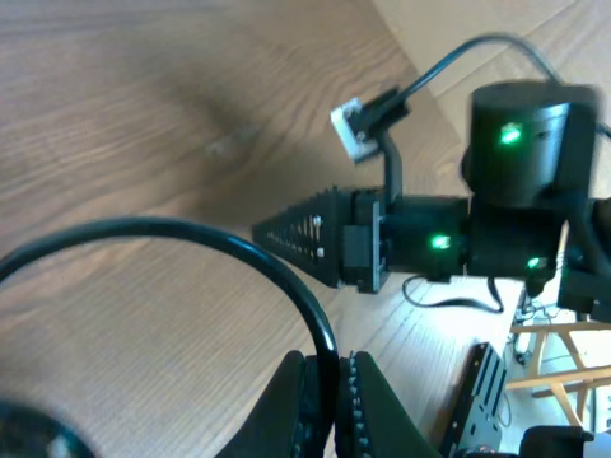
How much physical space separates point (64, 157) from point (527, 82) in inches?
13.34

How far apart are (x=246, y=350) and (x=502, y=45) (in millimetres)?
679

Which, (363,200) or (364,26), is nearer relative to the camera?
(363,200)

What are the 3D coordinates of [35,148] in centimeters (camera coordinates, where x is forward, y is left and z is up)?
(32.6, 20.6, 6.2)

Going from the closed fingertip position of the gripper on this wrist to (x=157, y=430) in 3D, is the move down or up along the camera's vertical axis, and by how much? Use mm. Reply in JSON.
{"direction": "down", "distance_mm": 115}

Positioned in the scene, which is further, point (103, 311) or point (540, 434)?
point (540, 434)

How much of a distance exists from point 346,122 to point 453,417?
1.368 feet

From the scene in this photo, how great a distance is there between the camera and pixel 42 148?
330 mm

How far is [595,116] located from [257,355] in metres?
0.32

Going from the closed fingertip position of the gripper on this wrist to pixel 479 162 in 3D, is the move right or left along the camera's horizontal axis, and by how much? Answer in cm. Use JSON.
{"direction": "right", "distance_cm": 9.2}

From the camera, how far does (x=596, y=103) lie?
0.20 meters

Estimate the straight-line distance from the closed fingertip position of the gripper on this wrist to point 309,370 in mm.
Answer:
11

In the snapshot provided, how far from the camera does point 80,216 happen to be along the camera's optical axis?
0.33 metres

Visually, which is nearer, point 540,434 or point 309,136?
point 540,434

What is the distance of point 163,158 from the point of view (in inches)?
15.41

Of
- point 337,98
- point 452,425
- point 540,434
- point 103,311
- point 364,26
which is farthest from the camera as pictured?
point 364,26

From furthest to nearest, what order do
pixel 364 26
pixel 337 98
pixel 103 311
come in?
pixel 364 26, pixel 337 98, pixel 103 311

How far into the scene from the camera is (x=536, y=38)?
2.209 feet

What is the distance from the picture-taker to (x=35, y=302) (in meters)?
0.29

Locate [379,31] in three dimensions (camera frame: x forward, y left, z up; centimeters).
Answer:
(76.0, -13.9, 36.8)

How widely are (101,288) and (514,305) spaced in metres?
0.68

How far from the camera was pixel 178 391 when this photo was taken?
1.079 feet

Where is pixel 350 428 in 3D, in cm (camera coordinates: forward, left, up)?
(7.3, -0.8, -3.5)

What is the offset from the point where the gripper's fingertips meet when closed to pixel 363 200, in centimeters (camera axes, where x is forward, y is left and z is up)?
(16.2, -3.1, 5.2)

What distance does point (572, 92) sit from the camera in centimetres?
20.9

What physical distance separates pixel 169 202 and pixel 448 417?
0.42m

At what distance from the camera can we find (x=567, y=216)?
22.3cm
